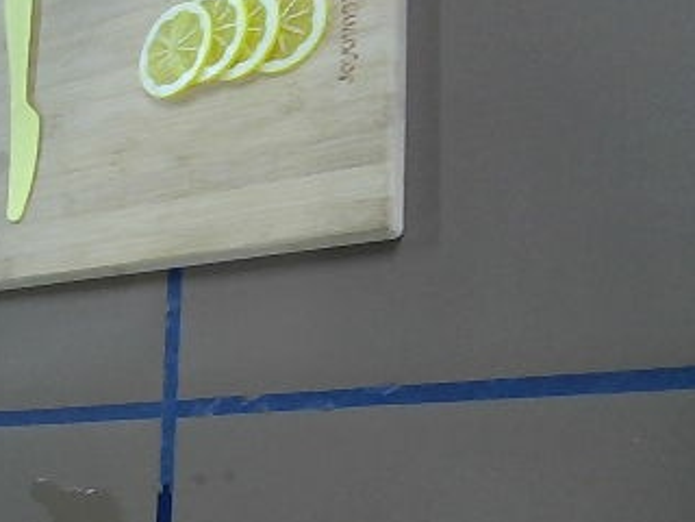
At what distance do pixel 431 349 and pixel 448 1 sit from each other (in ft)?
0.618

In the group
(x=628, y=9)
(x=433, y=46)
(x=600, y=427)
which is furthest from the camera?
(x=433, y=46)

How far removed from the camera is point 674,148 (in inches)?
18.89

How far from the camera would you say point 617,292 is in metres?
0.471

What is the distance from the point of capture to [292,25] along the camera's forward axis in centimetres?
56.8

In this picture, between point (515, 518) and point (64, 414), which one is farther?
point (64, 414)

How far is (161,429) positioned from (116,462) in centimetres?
3.6

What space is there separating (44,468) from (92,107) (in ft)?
0.741

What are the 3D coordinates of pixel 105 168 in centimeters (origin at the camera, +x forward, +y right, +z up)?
(60.6, -14.7, 5.7)

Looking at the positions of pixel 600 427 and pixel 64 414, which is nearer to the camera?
pixel 600 427

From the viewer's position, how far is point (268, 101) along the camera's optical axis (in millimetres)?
565

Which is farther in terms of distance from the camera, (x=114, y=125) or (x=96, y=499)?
(x=114, y=125)

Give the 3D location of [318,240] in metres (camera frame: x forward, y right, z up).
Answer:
(0.531, -0.016, 0.011)

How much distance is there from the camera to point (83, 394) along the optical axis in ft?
1.918

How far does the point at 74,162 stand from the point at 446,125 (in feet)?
0.773

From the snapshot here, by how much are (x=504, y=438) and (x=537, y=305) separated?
6.4cm

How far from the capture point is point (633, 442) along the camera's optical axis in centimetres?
44.8

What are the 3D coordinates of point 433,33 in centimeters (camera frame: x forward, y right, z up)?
(55.2, 4.4, 11.9)

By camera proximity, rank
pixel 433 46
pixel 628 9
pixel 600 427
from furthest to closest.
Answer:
pixel 433 46 > pixel 628 9 > pixel 600 427

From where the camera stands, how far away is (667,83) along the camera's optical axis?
1.607ft

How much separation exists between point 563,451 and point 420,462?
68 mm

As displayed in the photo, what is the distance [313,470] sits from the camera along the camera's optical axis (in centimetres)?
50.7

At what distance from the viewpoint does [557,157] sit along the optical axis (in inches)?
19.78
